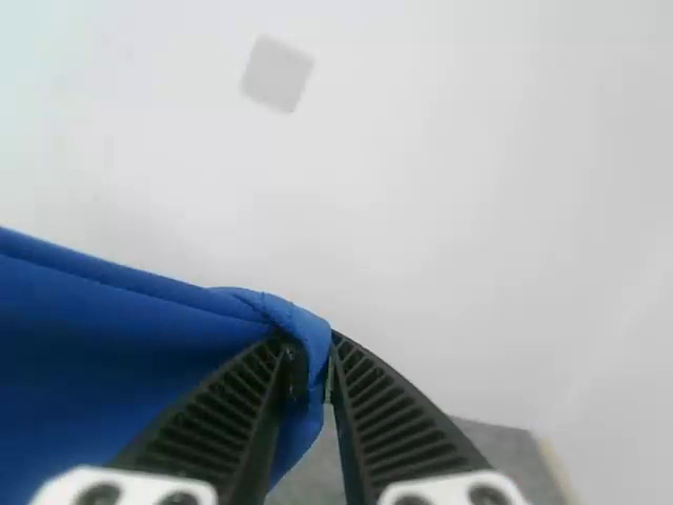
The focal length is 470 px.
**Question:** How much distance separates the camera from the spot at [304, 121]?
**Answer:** 0.495 metres.

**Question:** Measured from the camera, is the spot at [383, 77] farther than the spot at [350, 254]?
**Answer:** No.

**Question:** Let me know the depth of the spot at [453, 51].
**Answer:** 0.481 metres.

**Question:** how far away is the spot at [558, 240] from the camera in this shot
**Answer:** 0.593 metres.

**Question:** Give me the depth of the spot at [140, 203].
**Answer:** 0.513 metres.

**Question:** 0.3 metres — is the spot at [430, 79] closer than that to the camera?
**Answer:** No.

